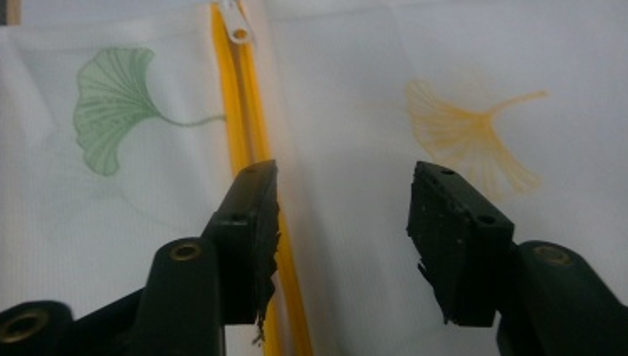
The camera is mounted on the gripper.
Please tell me whether pixel 36,7 or pixel 286,306 is farther from the camera.
Pixel 36,7

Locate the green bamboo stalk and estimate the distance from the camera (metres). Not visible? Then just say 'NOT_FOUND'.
NOT_FOUND

How far back from the lens is pixel 304,237? Give it in metres.
0.133 m

Give a pixel on the ginkgo-leaf printed bag, and its distance along the optical axis in metres. Not visible? Then just say 'NOT_FOUND'.
422,81, 0.154 m

